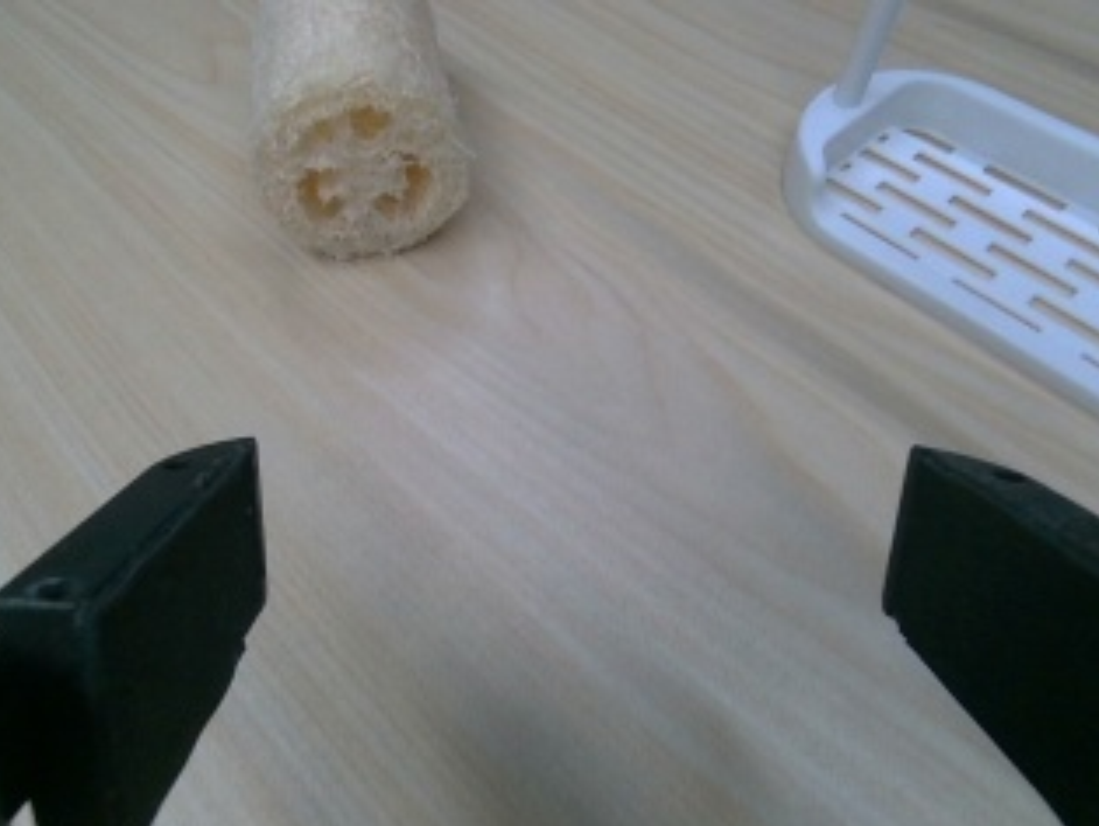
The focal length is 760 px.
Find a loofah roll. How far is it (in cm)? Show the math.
Position in the image: (358, 148)
Opposite edges: (257, 129), (456, 129)
Size in the image = 456 - 257 = 199 px
Real size ~ 4.2 cm
Distance = focal length * real size / size in the image = 760 * 4.2 / 199 = 16.0 cm
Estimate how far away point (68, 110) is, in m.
0.231
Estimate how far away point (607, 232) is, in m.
0.198
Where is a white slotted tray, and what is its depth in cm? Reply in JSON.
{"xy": [1048, 239], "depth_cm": 19.1}
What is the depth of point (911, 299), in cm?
18.2
